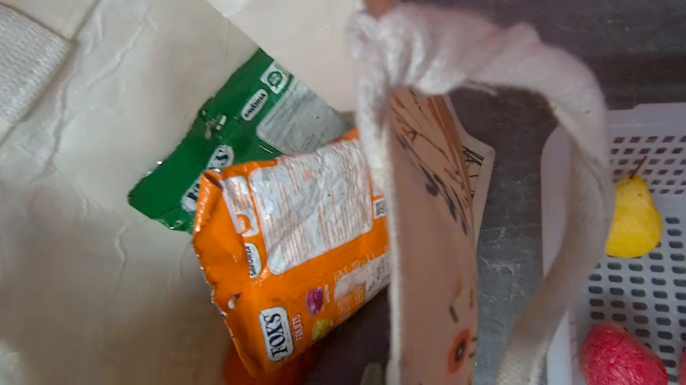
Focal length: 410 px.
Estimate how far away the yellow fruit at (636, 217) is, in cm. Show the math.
True size ≈ 5.6 cm
Opposite edges: (631, 257), (642, 178)
Apparent size = √((642 − 631)² + (257 − 178)²) = 80 px
Depth = focal length × true size ÷ apparent size = 410 × 5.6 ÷ 80 = 28.7 cm
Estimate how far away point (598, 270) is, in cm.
34.2
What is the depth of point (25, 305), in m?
0.18
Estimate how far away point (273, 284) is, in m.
0.17
